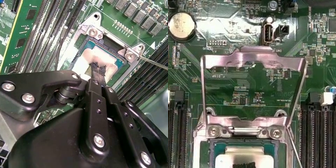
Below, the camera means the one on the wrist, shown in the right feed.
How far back from the lens is point (279,49) in millimetres? Digits only.
179

When you look at this picture and think about how far things are from the camera, which would you say is nearer, the socket at (210,143) or the cpu cover at (250,56)?
cpu cover

Give the 3D distance separating the socket at (210,143) and the cpu cover at (250,56). Answer in millimetres. Digits only.
76

Work out how far the motherboard at (238,90) is from the camera's viewpoint. Answer in millimetres. Digits only.
173

How far would I have to move to get from the motherboard at (238,90) to point (171,121) in a straight line in millimetres? Digits only.
56

Are the camera and point (238,77) separated by more than 300 millimetres? Reply YES or NO.
NO

Which sits further from the lens, point (324,11) or point (171,121)?
point (324,11)

What distance separates point (295,3) from the camera in millimetres? Digits only.
184

